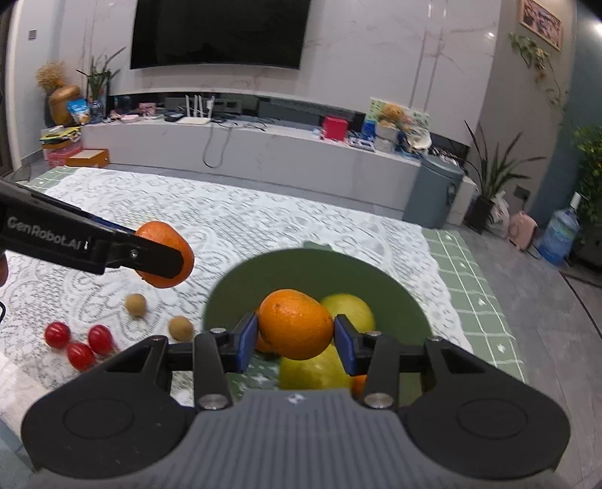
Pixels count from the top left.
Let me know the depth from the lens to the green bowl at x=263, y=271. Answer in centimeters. about 28.2 centimeters
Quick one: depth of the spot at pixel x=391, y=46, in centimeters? about 128.6 centimeters
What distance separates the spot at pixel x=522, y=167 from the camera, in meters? about 1.503 meters
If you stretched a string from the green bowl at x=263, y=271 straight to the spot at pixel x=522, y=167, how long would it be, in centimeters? about 217.8 centimeters
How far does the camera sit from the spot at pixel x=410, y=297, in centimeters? about 25.7 centimeters
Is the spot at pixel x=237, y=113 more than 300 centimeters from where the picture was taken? no
